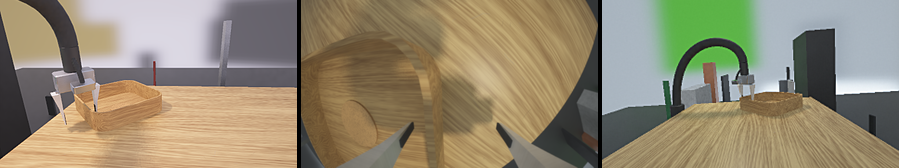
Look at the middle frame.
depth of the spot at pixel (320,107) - 6.1 inches.
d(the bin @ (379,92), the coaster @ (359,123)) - 2.9 inches.
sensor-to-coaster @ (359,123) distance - 6.0 inches.
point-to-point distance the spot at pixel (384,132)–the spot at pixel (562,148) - 88.5 inches.
